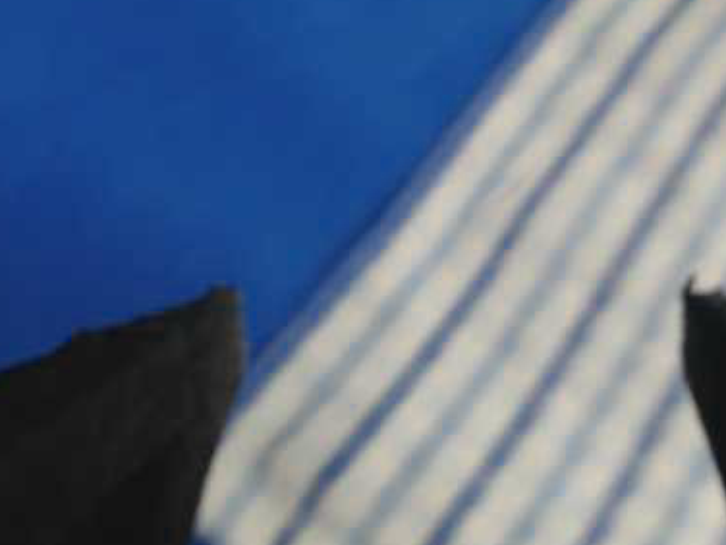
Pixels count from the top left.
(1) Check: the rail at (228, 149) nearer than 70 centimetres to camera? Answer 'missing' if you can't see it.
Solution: missing
(2) Do you have the towel in sight?
Solution: yes
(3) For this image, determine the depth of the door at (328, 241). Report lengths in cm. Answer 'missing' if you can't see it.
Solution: missing
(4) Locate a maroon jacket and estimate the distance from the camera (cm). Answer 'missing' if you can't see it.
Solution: missing
